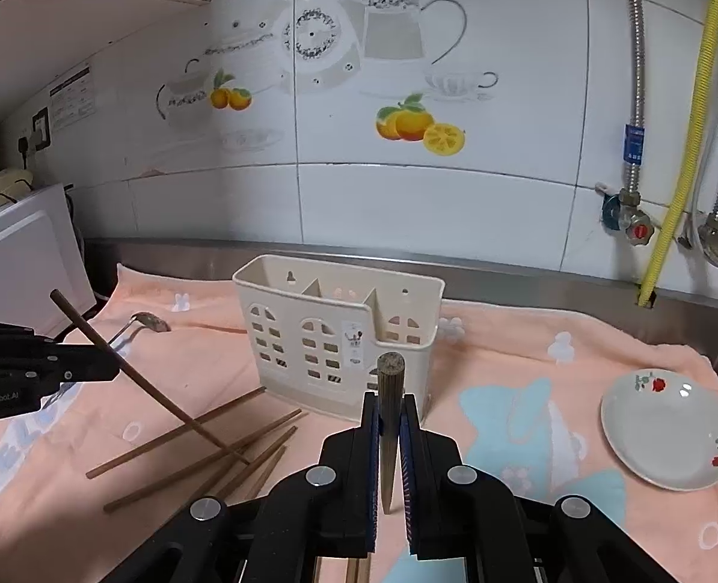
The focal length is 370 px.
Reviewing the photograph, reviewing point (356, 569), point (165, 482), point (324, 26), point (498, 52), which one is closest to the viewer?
point (356, 569)

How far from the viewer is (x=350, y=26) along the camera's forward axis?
0.337m

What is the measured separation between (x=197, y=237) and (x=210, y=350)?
183mm

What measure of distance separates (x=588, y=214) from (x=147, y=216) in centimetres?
64.9

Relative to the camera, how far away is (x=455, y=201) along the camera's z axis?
0.405m

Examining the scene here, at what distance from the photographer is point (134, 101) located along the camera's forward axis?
0.447 meters

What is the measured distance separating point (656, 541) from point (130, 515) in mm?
484

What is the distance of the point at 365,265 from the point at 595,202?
0.939ft

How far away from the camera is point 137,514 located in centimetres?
25.2

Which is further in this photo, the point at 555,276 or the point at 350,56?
the point at 555,276

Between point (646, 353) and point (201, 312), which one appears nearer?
point (646, 353)

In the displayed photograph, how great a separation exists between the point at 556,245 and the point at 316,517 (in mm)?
421

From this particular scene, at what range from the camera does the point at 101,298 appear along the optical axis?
597 millimetres

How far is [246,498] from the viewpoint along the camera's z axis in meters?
0.281

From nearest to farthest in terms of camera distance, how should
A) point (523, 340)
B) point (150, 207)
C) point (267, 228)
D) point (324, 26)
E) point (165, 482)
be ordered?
point (165, 482)
point (324, 26)
point (523, 340)
point (267, 228)
point (150, 207)

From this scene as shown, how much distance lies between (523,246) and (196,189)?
0.452m

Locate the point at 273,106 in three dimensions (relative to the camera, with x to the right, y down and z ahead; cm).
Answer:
(-10.7, -22.8, 40.7)

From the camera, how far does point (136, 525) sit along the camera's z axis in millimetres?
242

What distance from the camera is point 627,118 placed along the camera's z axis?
0.294 meters

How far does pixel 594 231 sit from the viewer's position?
368 mm

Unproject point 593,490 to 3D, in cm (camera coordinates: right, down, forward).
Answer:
(21.8, 18.5, 25.8)

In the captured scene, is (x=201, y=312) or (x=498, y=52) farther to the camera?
(x=201, y=312)

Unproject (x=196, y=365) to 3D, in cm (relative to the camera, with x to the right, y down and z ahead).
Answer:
(-21.2, 9.3, 44.2)
